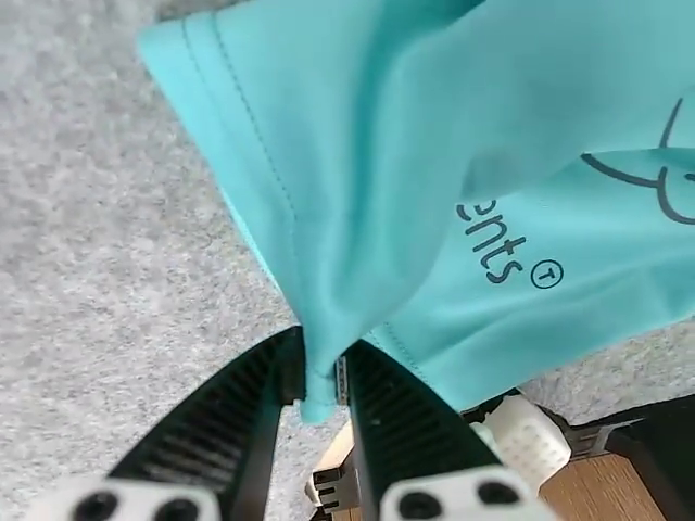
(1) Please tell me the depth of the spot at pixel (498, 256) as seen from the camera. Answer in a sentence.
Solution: Looking through the camera, the spot at pixel (498, 256) is about 16.3 centimeters away.
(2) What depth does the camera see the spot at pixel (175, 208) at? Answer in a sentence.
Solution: Seen from the camera, the spot at pixel (175, 208) lies at a depth of 14.8 centimeters.
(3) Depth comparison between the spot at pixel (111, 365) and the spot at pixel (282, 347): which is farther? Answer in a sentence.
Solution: When the spot at pixel (111, 365) and the spot at pixel (282, 347) are compared by camera distance, the farther is the spot at pixel (111, 365).
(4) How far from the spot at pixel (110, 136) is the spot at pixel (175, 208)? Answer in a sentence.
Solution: The estimated distance from the spot at pixel (110, 136) to the spot at pixel (175, 208) is 2.7 centimeters.
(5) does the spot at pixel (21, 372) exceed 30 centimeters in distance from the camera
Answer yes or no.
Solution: No.
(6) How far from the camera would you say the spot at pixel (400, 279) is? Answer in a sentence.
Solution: In this image, the depth of the spot at pixel (400, 279) is roughly 14.7 centimeters.
